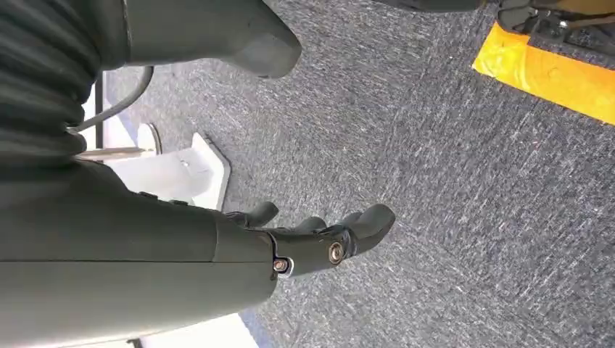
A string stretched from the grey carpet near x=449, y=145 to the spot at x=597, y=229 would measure 251 millimetres.
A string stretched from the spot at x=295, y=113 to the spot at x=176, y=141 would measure 897 millimetres.
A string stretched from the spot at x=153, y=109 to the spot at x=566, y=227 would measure 1827 millimetres.
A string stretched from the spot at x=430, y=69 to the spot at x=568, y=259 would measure 396 millimetres.
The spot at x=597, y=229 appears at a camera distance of 459 millimetres.
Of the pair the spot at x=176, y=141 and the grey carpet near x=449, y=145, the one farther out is the spot at x=176, y=141.
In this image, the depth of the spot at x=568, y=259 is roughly 488 millimetres.
